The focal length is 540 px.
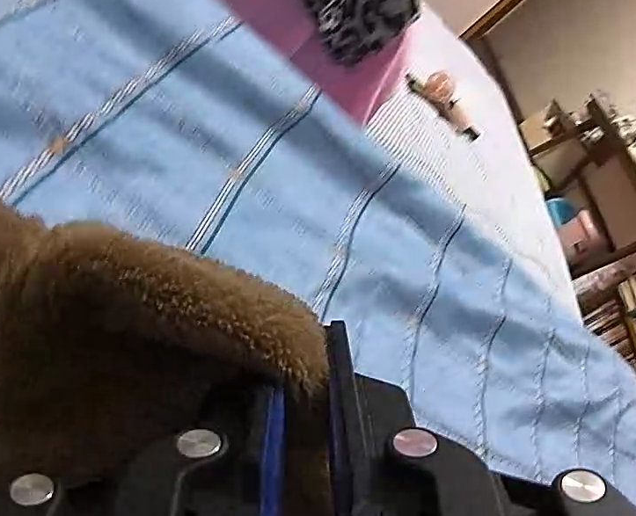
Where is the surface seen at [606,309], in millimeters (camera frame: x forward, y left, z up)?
(2743, -1617, -324)

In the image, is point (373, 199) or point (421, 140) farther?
point (421, 140)

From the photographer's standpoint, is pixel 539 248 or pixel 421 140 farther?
pixel 539 248

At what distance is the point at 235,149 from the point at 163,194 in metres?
0.12

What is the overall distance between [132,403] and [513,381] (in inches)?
27.70

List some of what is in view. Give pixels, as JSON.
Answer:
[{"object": "brown fleece pants", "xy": [47, 322]}]

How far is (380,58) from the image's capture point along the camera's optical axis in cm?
100.0

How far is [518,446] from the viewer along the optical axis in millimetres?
650

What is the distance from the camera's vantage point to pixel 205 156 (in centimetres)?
49.8

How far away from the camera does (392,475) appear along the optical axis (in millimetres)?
76

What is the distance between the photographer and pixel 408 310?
24.54 inches

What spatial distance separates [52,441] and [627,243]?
11.034ft

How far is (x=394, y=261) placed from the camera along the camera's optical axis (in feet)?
2.09

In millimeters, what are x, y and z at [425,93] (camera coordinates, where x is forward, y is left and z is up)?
(1668, -349, 524)

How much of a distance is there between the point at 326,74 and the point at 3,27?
0.70 meters

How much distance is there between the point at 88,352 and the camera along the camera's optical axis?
0.10m

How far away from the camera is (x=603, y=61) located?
3864 millimetres

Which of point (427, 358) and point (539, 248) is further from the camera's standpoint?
point (539, 248)
